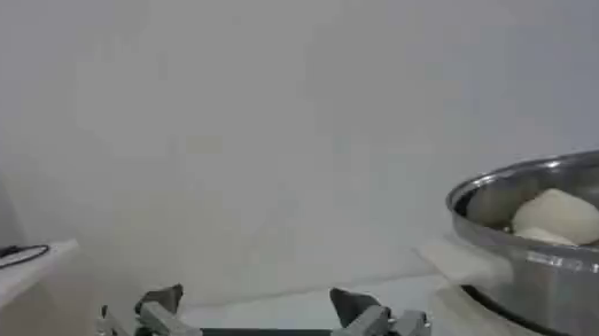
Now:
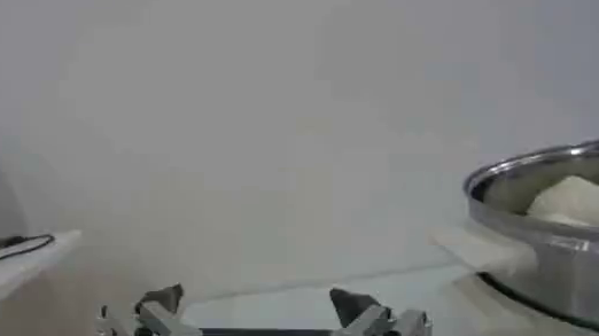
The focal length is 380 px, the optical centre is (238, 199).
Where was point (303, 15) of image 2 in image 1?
[295, 29]
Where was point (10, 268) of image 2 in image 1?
[7, 279]
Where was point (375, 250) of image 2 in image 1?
[367, 258]
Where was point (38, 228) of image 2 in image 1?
[35, 238]
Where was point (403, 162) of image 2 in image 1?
[393, 172]
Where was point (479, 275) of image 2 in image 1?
[462, 287]
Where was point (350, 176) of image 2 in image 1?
[342, 185]
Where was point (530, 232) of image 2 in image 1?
[508, 247]
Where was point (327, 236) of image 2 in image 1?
[320, 245]
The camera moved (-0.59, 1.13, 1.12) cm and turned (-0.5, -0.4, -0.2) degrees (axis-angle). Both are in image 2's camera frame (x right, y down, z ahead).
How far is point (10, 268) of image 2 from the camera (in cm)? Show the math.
In image 1: (7, 279)
Lens distortion: small
Without the rotation = (7, 279) rotated by (0.5, 0.4, 0.2) degrees = (11, 274)
Shift in y = 274 - 268 = 6 px, too small to triangulate
Depth ≈ 52.0 cm
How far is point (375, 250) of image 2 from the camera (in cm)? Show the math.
In image 1: (367, 258)
Lens distortion: small
Without the rotation = (367, 258) rotated by (0.5, 0.4, 0.2) degrees = (370, 255)
Shift in x = 370 - 375 = -5 px, too small to triangulate
Depth ≈ 67.6 cm
